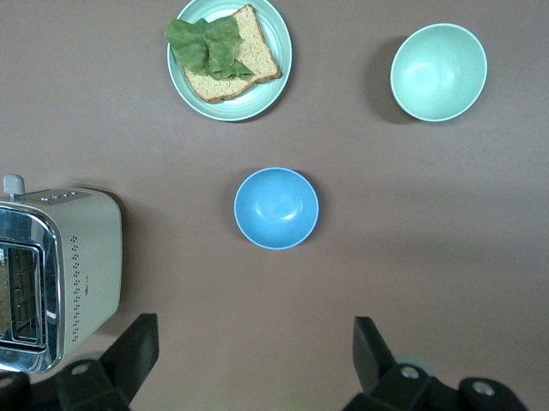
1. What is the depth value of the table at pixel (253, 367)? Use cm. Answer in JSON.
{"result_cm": 64.9}
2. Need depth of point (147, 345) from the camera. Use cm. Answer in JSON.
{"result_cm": 14.0}
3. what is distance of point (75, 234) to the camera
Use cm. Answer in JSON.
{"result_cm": 47.4}
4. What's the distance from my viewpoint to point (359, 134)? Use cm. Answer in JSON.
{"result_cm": 55.4}
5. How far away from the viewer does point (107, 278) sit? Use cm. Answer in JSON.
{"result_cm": 56.7}
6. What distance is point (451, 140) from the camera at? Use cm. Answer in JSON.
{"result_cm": 54.4}
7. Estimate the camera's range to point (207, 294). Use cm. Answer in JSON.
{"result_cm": 62.9}
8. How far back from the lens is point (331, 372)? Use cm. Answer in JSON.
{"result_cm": 63.8}
